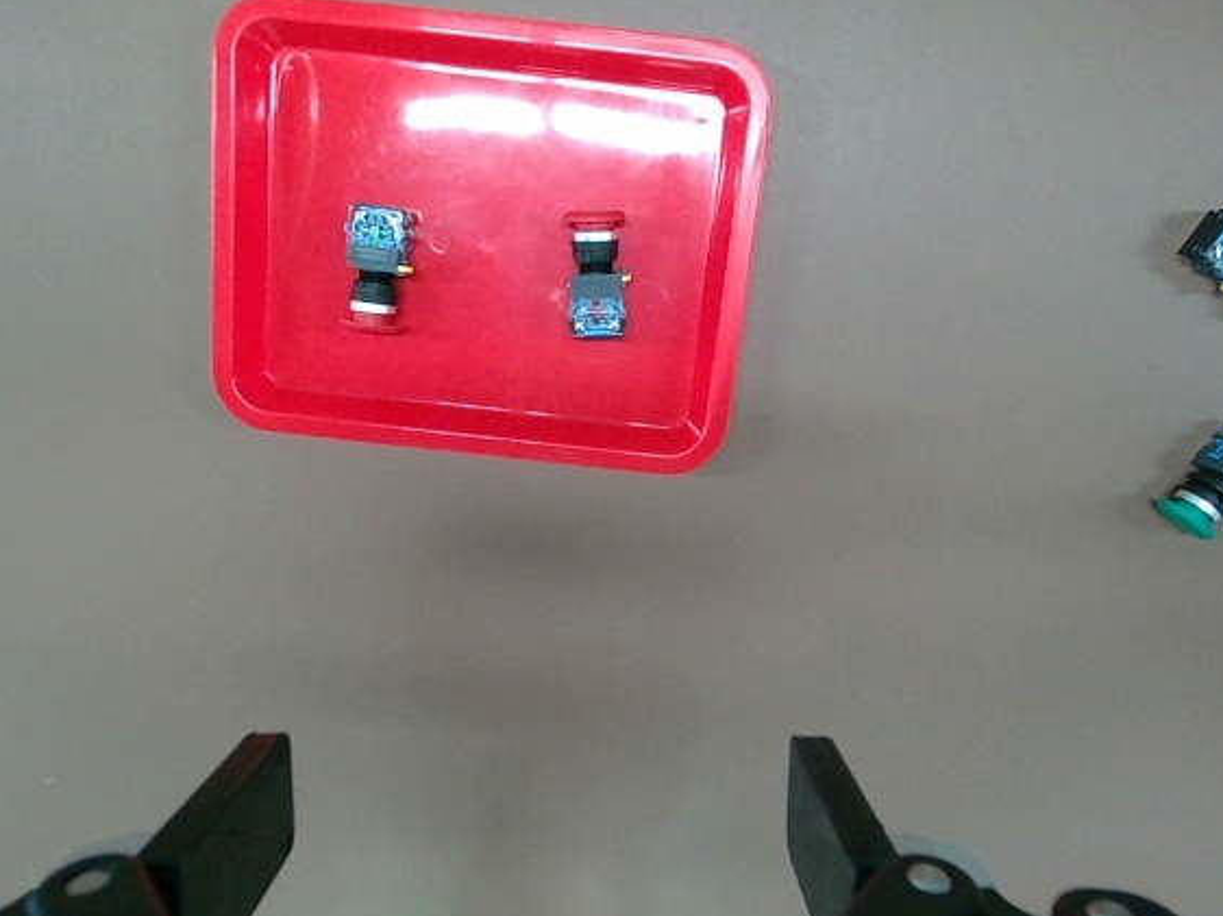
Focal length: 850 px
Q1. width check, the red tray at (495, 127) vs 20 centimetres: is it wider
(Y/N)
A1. Y

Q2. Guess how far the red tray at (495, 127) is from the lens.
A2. Around 529 millimetres

